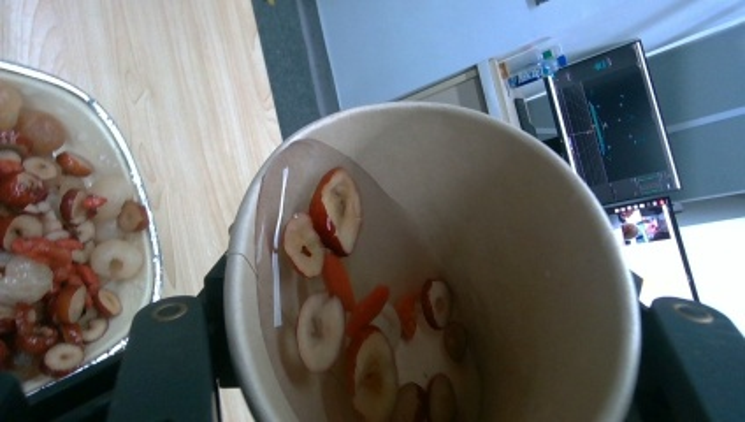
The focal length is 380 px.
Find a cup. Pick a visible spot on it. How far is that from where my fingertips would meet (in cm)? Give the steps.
Where the fingertips would meet: pixel (401, 233), depth: about 11.2 cm
Cup: pixel (528, 264), depth: about 9.6 cm
Forward = object depth - fingertip depth = 9.6 - 11.2 = -1.6 cm
Right of the fingertips: about 3.1 cm
Down from the fingertips: about 0.7 cm
Distance = sqrt(forward^2 + right^2 + down^2) = sqrt((-1.6)^2 + 3.1^2 + 0.7^2) = 3.6 cm
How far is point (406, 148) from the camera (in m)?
0.110
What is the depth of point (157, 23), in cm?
38.3
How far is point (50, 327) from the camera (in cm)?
16.3
